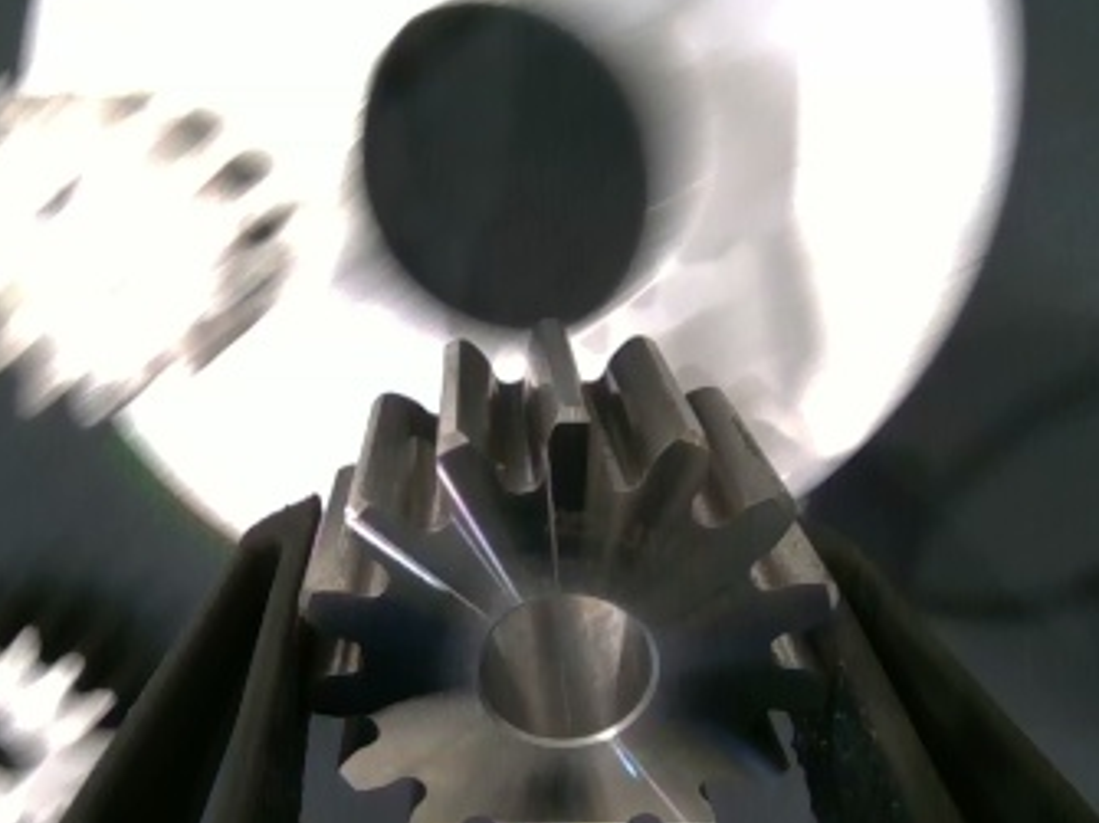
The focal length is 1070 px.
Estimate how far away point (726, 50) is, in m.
0.148
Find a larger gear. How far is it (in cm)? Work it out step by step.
Position in the image: (569, 588)
Edges: (326, 524), (807, 678)
Span in pixels = √((807 − 326)² + (678 − 524)²) = 505 px
Actual span ≈ 4.7 cm
Distance from the camera = focal length × actual span ÷ span in pixels = 1070 × 4.7 ÷ 505 = 10.0 cm
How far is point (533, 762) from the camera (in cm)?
10.4
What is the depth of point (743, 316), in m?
0.162
